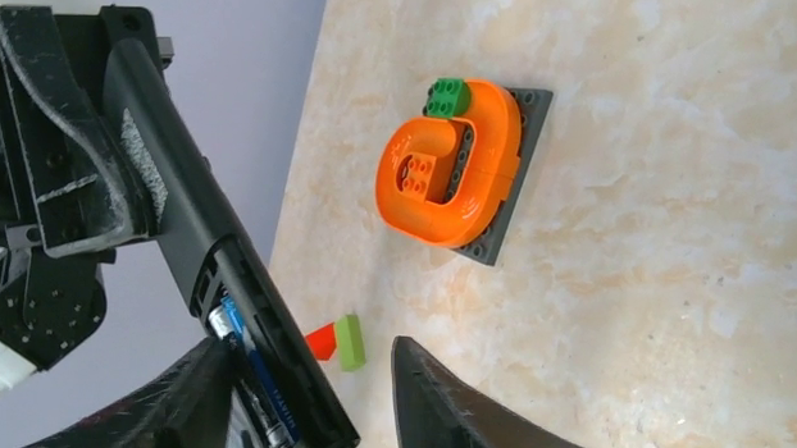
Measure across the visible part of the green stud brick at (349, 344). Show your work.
Actual size ≈ 5.2 cm
Edge pixels: (345, 316), (354, 369)
Size in pixels = √((354 - 345)² + (369 - 316)²) = 54 px
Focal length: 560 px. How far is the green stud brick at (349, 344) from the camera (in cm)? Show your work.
Depth = focal length × actual size / size in pixels = 560 × 5.2 / 54 = 53.9 cm
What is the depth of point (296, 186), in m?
0.710
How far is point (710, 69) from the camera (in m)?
0.294
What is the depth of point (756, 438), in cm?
25.4
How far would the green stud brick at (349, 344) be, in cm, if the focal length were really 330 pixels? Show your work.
Depth = focal length × actual size / size in pixels = 330 × 5.2 / 54 = 31.8 cm
